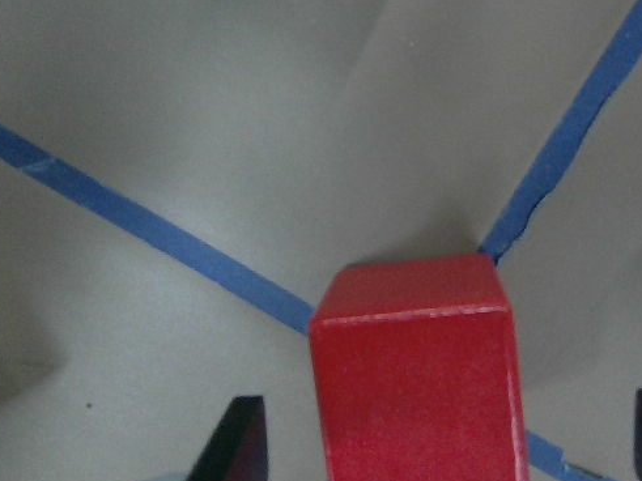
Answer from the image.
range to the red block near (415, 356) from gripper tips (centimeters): 2.6
